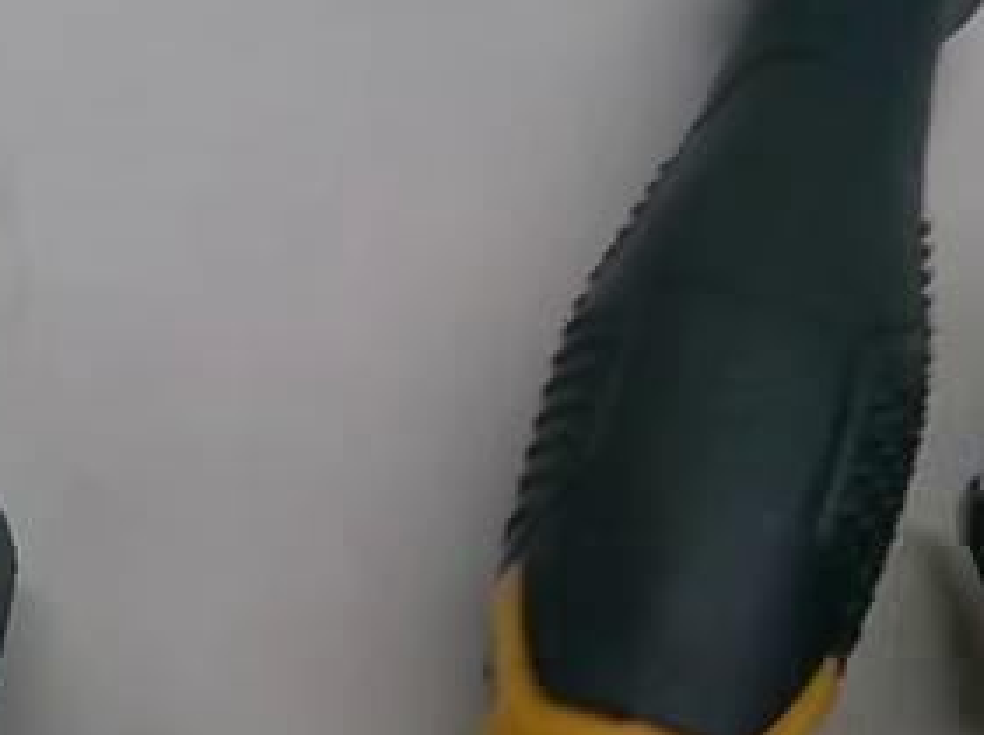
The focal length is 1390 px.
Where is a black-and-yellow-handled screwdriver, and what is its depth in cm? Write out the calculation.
Position in the image: (726, 421)
Edges: (635, 218), (926, 298)
Span in the image = sqrt((926 - 635)^2 + (298 - 218)^2) = 302 px
Actual span ≈ 2.0 cm
Depth = focal length * actual span / span in the image = 1390 * 2.0 / 302 = 9.2 cm
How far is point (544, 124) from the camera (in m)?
0.121
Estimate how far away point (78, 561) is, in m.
0.113
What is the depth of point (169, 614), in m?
0.111
